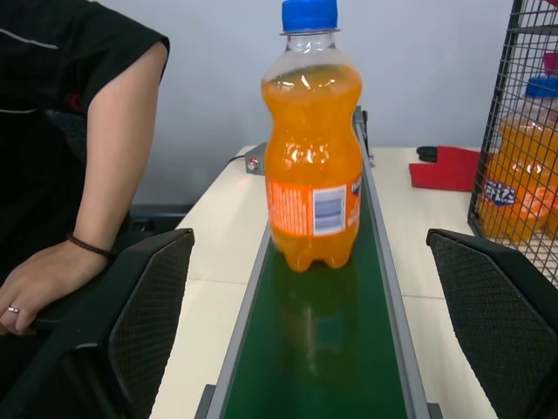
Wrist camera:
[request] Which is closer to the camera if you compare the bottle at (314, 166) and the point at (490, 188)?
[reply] The bottle at (314, 166) is closer.
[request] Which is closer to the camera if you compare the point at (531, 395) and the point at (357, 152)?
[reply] The point at (531, 395) is closer.
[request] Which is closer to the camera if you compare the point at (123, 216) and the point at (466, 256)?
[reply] The point at (466, 256) is closer.
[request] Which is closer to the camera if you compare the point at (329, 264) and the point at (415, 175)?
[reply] The point at (329, 264) is closer.
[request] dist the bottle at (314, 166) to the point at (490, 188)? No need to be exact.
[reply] Straight line: 245 millimetres.
